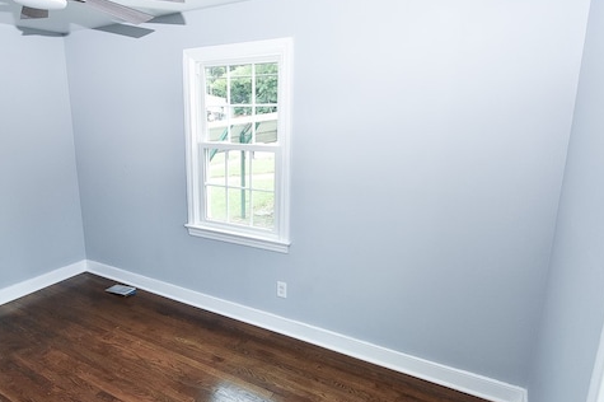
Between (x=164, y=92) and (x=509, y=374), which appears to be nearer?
(x=509, y=374)

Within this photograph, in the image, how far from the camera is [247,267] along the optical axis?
285 centimetres

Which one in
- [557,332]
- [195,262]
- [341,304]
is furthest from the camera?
[195,262]

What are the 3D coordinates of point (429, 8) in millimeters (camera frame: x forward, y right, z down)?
(1997, 654, -1010)

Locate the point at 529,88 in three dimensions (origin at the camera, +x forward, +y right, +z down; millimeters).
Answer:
(1895, 1081, -544)

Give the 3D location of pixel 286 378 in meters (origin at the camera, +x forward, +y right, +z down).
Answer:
(2.34, -0.11, 1.10)

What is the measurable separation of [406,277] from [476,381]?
69cm

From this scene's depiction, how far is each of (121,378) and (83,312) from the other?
986 mm

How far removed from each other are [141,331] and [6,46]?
2.53 m

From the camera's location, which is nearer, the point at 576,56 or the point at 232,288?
the point at 576,56

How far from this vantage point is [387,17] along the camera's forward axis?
2.08 m

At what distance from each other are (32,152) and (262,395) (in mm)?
2777

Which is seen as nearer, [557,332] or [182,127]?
[557,332]

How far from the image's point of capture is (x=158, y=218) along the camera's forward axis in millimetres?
3115

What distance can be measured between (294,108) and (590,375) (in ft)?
6.13

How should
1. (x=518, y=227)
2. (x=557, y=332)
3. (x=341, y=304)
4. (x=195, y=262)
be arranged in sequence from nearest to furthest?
(x=557, y=332) → (x=518, y=227) → (x=341, y=304) → (x=195, y=262)

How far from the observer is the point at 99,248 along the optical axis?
11.5ft

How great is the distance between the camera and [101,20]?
2.72 metres

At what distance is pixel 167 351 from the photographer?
2.52m

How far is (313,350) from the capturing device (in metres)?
2.64

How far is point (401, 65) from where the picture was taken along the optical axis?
6.91 ft

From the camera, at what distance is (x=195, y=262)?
10.0 feet

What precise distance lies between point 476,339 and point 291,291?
117 centimetres
